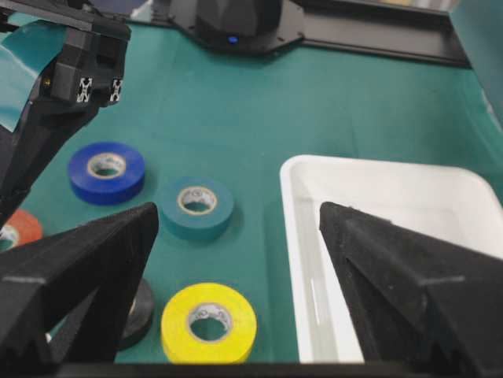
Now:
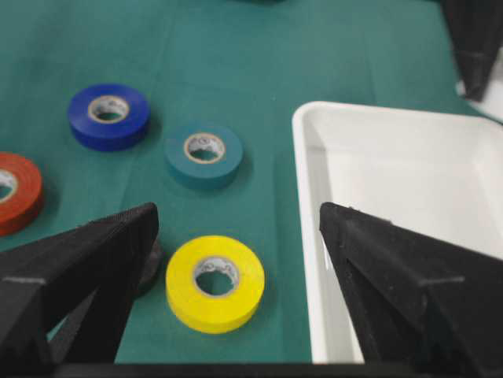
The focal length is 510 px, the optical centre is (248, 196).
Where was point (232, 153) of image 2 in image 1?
[223, 205]
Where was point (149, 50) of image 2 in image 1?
[145, 111]
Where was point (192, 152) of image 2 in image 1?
[185, 204]
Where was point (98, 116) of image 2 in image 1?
[96, 172]
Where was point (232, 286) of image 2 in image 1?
[225, 331]
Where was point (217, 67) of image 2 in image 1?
[209, 125]
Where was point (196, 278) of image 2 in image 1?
[191, 325]
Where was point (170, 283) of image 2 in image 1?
[165, 327]
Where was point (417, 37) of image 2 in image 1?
[397, 95]
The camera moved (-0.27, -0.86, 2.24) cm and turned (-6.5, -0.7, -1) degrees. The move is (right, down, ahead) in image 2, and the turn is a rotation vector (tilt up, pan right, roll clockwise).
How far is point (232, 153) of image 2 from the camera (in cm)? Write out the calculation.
In image 1: (223, 205)
Lens distortion: small
With the camera's turn undone = (223, 205) rotated by (6.5, 0.7, 1) degrees = (230, 147)
Shift in y = 147 − 153 = -6 px, too small to triangulate
Depth by eye ≈ 46.4 cm
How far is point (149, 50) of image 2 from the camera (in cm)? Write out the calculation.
In image 1: (145, 111)
Lens distortion: small
With the camera's turn undone = (145, 111) rotated by (6.5, 0.7, 1) degrees = (151, 49)
Shift in x = 151 − 149 = 2 px, too small to triangulate
Depth by eye ≈ 56.6 cm
